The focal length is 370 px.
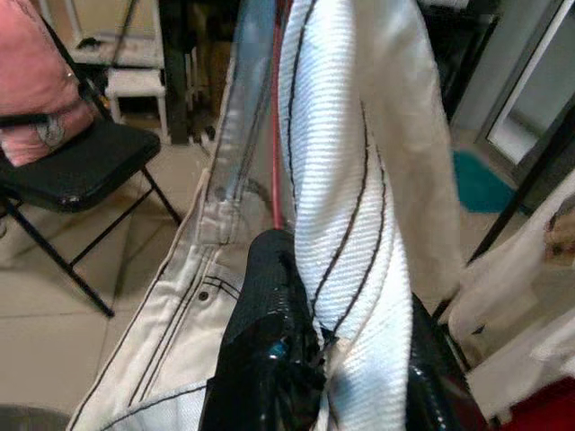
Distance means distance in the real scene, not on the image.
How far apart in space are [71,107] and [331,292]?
1092 millimetres

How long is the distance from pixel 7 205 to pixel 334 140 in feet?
3.454

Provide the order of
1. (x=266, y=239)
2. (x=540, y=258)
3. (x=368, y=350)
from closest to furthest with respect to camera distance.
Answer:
(x=368, y=350), (x=266, y=239), (x=540, y=258)

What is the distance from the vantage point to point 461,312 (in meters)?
0.735

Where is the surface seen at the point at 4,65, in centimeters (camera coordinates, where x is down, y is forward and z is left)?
(-31.8, 79.7, 62.6)

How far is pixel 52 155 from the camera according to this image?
91.4cm

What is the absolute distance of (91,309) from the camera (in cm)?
98.1

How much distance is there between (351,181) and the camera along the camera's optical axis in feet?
0.198

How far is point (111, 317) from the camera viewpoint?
96.1 cm

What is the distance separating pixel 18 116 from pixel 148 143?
0.957ft

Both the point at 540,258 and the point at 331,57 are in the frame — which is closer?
the point at 331,57

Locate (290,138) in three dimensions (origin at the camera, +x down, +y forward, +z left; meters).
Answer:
(-0.013, 0.066, -0.001)

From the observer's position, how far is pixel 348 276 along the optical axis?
60mm

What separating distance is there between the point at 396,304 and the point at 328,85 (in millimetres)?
37

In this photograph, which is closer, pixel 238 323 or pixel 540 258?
pixel 238 323

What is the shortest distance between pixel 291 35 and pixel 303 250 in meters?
0.038

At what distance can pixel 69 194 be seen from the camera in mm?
810

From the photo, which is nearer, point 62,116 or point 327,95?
point 327,95

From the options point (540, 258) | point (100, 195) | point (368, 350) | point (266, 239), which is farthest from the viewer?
point (100, 195)

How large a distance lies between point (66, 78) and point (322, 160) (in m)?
1.100

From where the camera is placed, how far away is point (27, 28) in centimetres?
82.3

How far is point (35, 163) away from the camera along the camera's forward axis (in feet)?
2.910

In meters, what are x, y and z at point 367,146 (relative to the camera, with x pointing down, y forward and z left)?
(-0.011, 0.062, -0.014)
